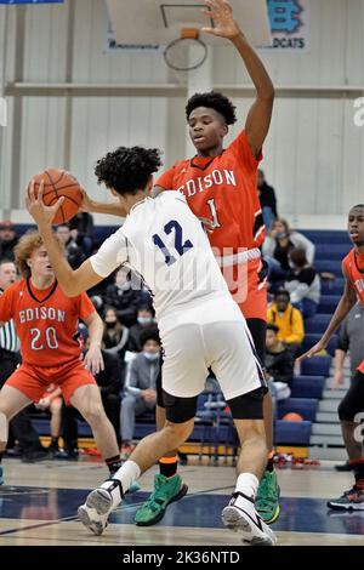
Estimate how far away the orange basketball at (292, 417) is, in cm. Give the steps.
Edge pixels: (282, 417), (303, 418)
True size ≈ 28.0 cm
Size in the image = sqrt((303 - 282)^2 + (418 - 417)^2) = 21 px
Focal length ≈ 950 px
Distance = focal length * true size / size in the image = 950 * 28.0 / 21 = 1266.7 cm
